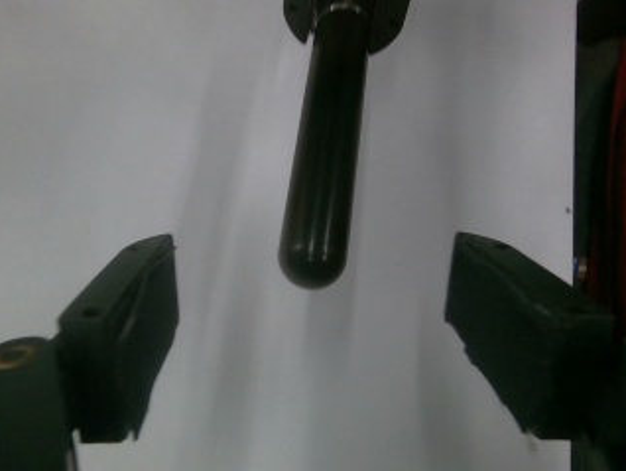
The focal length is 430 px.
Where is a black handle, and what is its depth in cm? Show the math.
Location: (319, 203)
Edge pixels: (298, 144), (357, 151)
Apparent span = sqrt((357 - 298)^2 + (151 - 144)^2) = 59 px
Real span ≈ 1.5 cm
Depth = focal length * real span / apparent span = 430 * 1.5 / 59 = 10.9 cm
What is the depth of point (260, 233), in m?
0.168
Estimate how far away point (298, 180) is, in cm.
10.6
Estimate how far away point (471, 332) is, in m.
0.088
